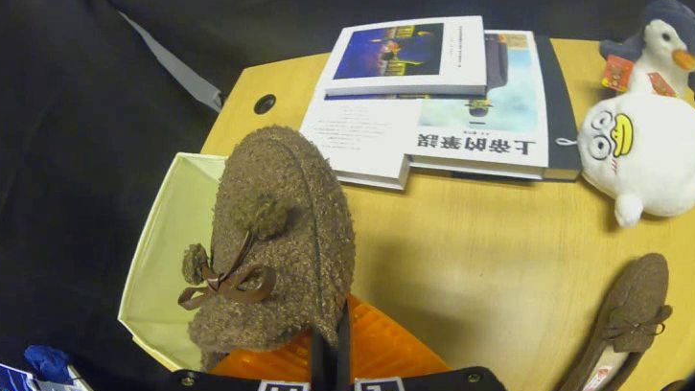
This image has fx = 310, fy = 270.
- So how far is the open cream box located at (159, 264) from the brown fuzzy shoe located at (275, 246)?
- about 331mm
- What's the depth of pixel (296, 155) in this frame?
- about 138mm
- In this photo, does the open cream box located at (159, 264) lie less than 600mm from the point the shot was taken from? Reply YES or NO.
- YES
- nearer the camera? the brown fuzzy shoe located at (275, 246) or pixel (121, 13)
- the brown fuzzy shoe located at (275, 246)
